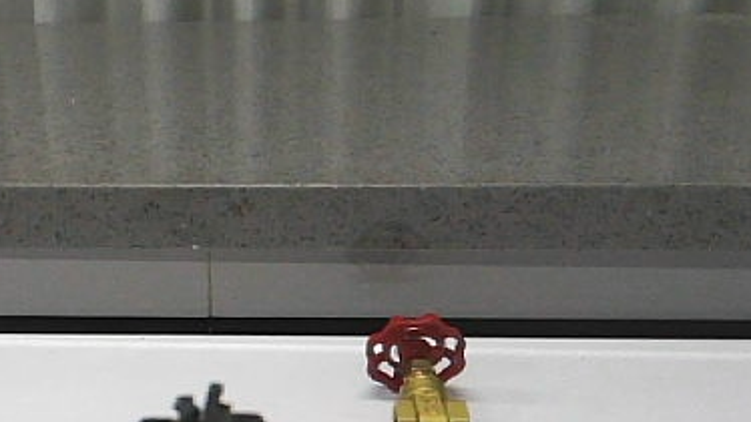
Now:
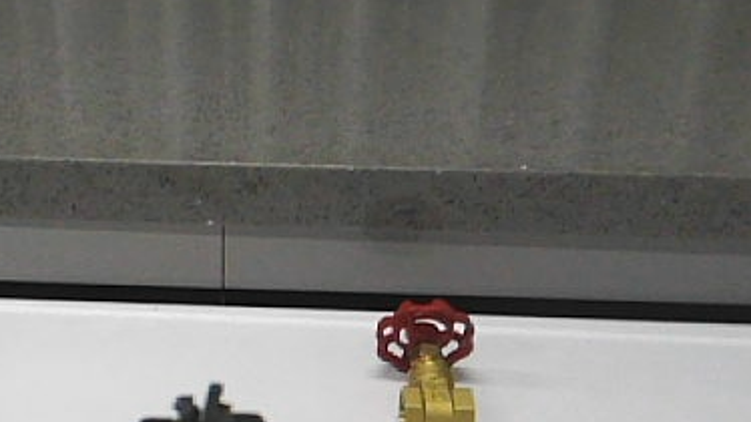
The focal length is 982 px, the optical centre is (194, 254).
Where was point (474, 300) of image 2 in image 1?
[464, 322]
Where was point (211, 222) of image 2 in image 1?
[197, 246]
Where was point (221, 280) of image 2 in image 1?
[208, 309]
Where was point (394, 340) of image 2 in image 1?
[385, 359]
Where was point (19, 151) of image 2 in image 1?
[1, 180]
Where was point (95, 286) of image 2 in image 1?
[80, 317]
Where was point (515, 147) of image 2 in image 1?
[498, 165]
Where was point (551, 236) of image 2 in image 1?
[539, 252]
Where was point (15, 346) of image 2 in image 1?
out of view
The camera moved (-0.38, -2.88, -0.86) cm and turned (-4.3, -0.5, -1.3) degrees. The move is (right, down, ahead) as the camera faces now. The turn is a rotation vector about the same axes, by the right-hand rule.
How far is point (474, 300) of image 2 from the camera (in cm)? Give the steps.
Same point in image 1: (464, 322)
Lens distortion: small
Without the rotation = (464, 322) rotated by (4.3, 0.5, 1.3) degrees = (472, 254)
Parallax in y = 254 - 300 = -46 px
Pixels from centre = 254 - 254 = 0 px
Depth = (focal length * move down - pixels from centre * move ahead) / parallax = (982 * (-2.88) - 0 * (-0.86)) / (-46) = (-2828.16 - 0) / (-46) = -2828.16 / (-46) = 61.5 cm
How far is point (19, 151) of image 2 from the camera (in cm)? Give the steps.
Same point in image 1: (1, 180)
Lens distortion: small
Without the rotation = (1, 180) rotated by (4.3, 0.5, 1.3) degrees = (11, 101)
Parallax in y = 101 - 151 = -50 px
Pixels from centre = 101 - 254 = -153 px
Depth = (focal length * move down - pixels from centre * move ahead) / parallax = (982 * (-2.88) - (-153) * (-0.86)) / (-50) = (-2828.16 - 131.58) / (-50) = -2959.74 / (-50) = 59.2 cm
